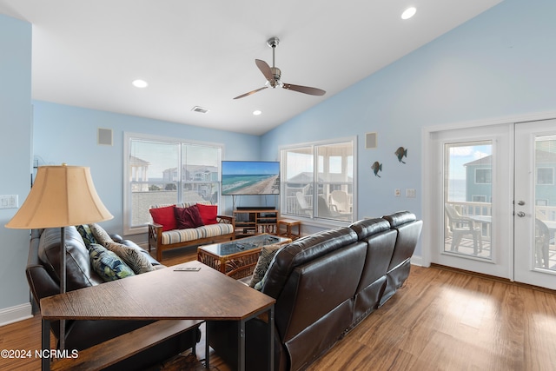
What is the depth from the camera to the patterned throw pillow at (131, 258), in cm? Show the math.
Edges: (113, 241), (148, 271)
Physical size parallel to the image plane ≈ 36.2 cm
Size in the image = √((148 − 113)² + (271 − 241)²) = 46 px
Focal length ≈ 250 px
Distance = focal length × physical size ÷ size in the image = 250 × 36.2 ÷ 46 = 196.7 cm
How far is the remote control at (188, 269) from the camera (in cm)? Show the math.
Edges: (173, 269), (200, 269)
Physical size parallel to the image plane ≈ 17.9 cm
Size in the image = 200 − 173 = 27 px
Distance = focal length × physical size ÷ size in the image = 250 × 17.9 ÷ 27 = 165.7 cm
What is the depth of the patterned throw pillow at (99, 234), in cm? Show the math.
Edges: (91, 223), (107, 244)
Physical size parallel to the image plane ≈ 25.6 cm
Size in the image = √((107 − 91)² + (244 − 223)²) = 26 px
Distance = focal length × physical size ÷ size in the image = 250 × 25.6 ÷ 26 = 246.2 cm
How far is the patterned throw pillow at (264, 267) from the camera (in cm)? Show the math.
Edges: (275, 244), (252, 287)
Physical size parallel to the image plane ≈ 33.9 cm
Size in the image = √((275 − 252)² + (287 − 244)²) = 49 px
Distance = focal length × physical size ÷ size in the image = 250 × 33.9 ÷ 49 = 173.0 cm
